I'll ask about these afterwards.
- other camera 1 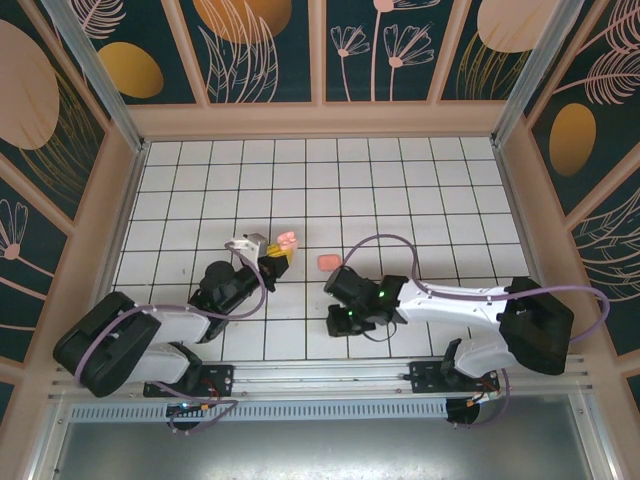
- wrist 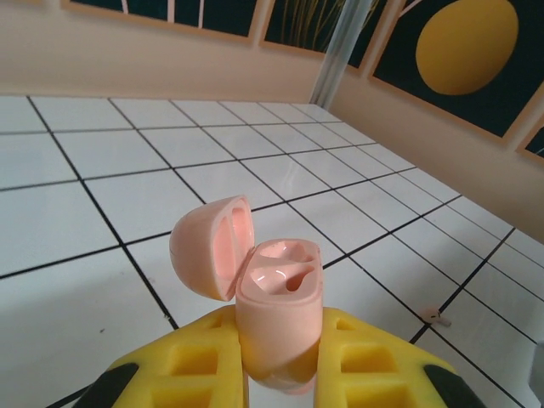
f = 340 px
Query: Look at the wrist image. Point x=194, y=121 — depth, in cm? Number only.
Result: 52.4
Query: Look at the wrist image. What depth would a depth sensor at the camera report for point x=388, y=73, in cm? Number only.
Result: 75.8
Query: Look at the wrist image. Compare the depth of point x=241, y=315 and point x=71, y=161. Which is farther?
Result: point x=71, y=161
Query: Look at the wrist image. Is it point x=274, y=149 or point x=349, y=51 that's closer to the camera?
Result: point x=274, y=149
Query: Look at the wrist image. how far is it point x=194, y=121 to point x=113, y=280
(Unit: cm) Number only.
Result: 33.4
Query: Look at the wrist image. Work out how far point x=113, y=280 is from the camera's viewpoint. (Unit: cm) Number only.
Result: 24.7
